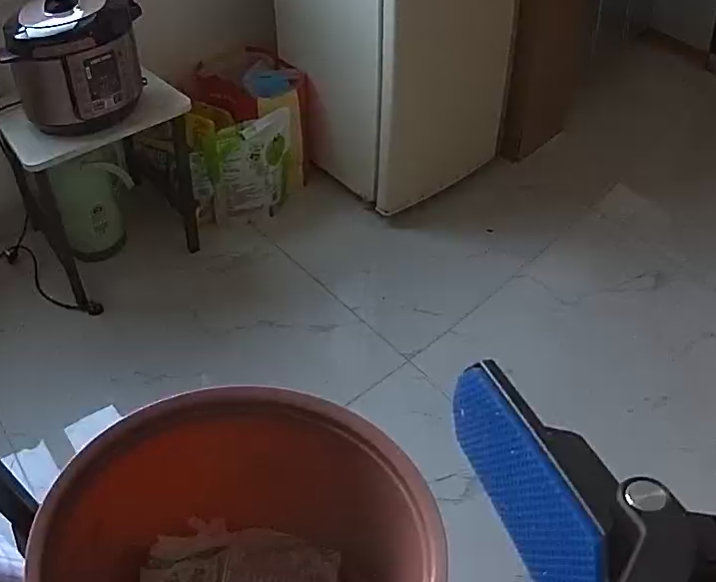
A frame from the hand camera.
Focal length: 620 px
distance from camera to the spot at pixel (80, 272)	147 centimetres
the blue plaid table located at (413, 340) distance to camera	no blue plaid table visible
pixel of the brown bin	(235, 557)
